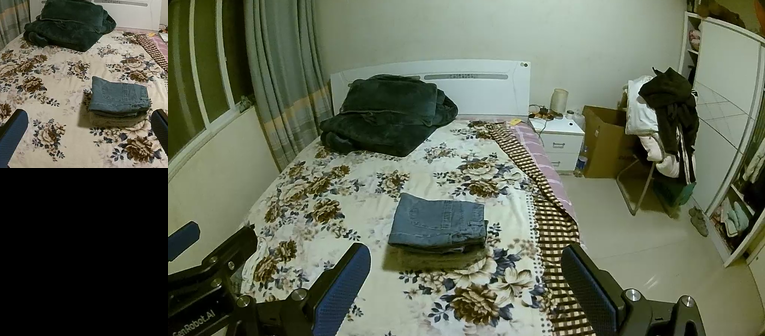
Depth check: is the white headboard at pixel column 136, row 8 in front of the bed at pixel column 48, row 147 from the camera's point of view? (yes/no)
no
What is the true 3D distance from the bed at pixel column 48, row 147 to the spot at column 144, row 136?
48.0 centimeters
Give the depth of the spot at column 11, row 82 relative to the camera.
101.7 centimeters
For this photo, is the spot at column 159, row 148 or the spot at column 67, row 38 closer to the camera?
the spot at column 159, row 148
How far does the camera sit from the spot at column 144, row 136?
69.2 centimeters
